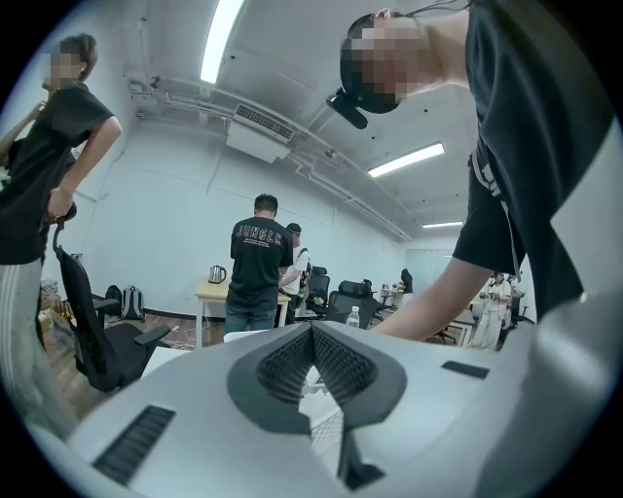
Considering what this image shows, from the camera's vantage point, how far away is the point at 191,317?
184.0cm

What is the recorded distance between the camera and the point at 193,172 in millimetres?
1875

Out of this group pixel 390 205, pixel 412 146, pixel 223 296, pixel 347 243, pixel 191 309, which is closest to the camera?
pixel 223 296

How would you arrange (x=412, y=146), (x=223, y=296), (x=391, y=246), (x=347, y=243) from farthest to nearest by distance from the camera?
(x=391, y=246) → (x=347, y=243) → (x=412, y=146) → (x=223, y=296)

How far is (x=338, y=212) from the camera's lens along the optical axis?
3708 millimetres

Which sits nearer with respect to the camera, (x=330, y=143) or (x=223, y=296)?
(x=223, y=296)

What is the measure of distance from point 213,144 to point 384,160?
3.541 meters

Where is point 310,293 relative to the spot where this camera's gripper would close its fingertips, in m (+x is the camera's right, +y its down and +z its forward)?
(-0.032, 0.839, 2.765)

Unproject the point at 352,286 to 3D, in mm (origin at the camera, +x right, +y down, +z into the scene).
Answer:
(494, 445, 1673)

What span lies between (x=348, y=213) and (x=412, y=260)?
342.7cm

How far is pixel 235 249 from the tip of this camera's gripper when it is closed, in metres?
0.949

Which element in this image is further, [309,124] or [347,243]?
[347,243]

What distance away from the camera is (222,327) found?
2.015 m

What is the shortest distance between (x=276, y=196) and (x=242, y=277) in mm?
2275

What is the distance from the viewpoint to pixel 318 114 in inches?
67.48

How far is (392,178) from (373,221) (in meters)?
1.552

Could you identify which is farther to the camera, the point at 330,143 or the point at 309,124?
the point at 330,143

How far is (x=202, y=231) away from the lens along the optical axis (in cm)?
203.0

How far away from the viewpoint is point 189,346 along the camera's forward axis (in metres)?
1.288

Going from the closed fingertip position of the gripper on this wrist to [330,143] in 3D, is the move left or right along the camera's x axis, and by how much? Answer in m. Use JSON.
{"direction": "right", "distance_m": 0.397}

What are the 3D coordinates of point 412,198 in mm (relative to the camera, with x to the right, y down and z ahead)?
(3287, -1640, 4086)

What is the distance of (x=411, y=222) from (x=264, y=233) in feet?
20.487

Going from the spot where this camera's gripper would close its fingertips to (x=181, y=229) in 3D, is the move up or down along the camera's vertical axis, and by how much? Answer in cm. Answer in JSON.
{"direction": "up", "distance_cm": 36.5}

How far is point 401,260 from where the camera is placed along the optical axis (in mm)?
5667

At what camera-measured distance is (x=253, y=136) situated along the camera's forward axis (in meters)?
1.816

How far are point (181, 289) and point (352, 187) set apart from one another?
418.6 cm

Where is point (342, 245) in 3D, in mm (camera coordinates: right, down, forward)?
(804, -91, 3755)
